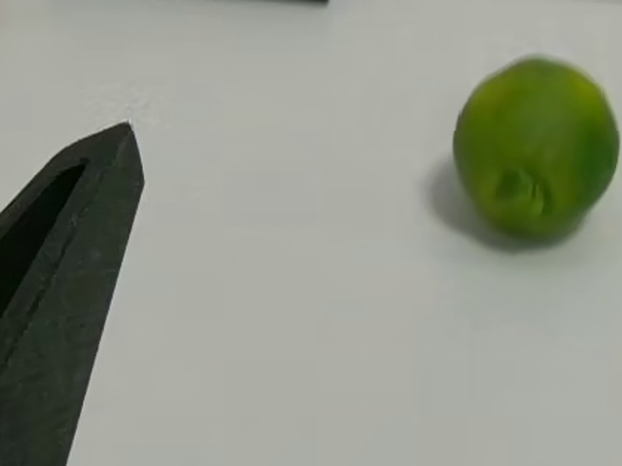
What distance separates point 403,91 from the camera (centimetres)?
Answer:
Roughly 50.2 centimetres.
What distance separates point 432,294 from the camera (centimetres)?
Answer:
Roughly 35.1 centimetres.
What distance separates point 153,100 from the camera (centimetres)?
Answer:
Roughly 48.2 centimetres.
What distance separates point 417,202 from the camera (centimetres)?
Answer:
Roughly 40.7 centimetres.
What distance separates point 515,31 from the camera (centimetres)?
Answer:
Roughly 58.1 centimetres.
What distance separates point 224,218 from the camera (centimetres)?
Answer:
Roughly 39.3 centimetres.
